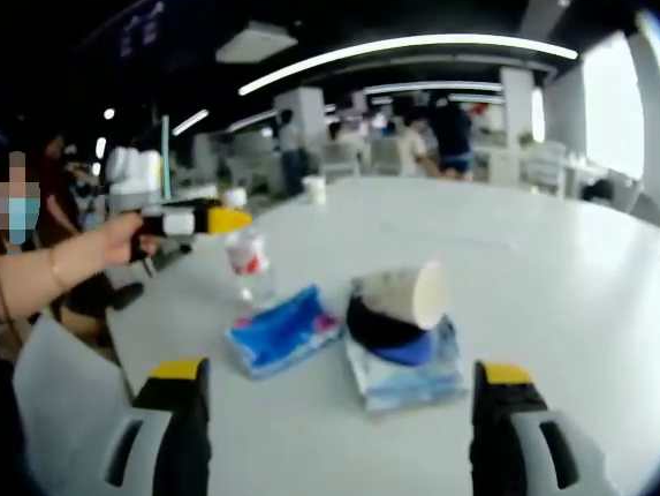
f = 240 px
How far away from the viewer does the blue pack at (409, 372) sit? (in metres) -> 0.217 m
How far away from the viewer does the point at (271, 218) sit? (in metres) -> 0.756 m
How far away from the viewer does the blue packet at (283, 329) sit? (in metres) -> 0.283 m
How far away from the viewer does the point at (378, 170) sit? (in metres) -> 2.544 m
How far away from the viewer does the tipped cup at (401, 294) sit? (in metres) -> 0.230 m
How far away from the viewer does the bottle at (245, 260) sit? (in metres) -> 0.314 m
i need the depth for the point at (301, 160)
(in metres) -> 3.450 m
